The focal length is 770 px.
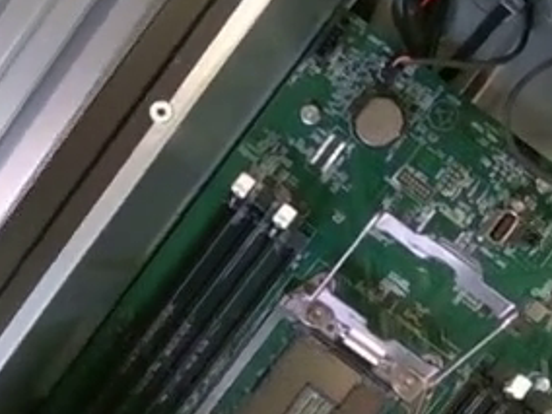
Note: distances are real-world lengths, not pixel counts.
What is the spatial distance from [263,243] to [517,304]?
108mm

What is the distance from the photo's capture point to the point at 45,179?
16.8 centimetres

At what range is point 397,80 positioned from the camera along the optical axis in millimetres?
320

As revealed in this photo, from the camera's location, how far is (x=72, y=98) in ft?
1.149

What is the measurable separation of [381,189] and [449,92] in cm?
4.8

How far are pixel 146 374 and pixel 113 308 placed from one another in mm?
31

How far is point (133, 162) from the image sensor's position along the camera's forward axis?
6.66 inches

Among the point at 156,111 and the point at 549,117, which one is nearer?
the point at 156,111

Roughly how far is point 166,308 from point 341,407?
3.26 inches

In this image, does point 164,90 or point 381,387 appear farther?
point 381,387

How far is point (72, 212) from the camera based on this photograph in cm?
16.8

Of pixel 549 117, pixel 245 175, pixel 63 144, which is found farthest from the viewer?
pixel 549 117

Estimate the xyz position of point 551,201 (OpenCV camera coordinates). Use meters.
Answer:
(0.112, -0.002, 0.315)

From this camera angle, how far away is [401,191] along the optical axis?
0.318 m

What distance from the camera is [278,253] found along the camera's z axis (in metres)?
0.315

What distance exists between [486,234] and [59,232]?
0.197 meters

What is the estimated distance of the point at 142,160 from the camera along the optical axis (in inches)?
6.66

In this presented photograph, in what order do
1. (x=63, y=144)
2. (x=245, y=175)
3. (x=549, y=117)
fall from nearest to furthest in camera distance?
1. (x=63, y=144)
2. (x=245, y=175)
3. (x=549, y=117)

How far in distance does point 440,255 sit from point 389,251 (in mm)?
21

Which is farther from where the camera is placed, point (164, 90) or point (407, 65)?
point (407, 65)

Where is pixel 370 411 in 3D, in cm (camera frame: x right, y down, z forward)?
(3.8, 8.3, 30.6)

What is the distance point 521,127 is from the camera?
0.331 m

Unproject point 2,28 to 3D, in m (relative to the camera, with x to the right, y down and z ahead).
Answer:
(-0.123, -0.080, 0.352)
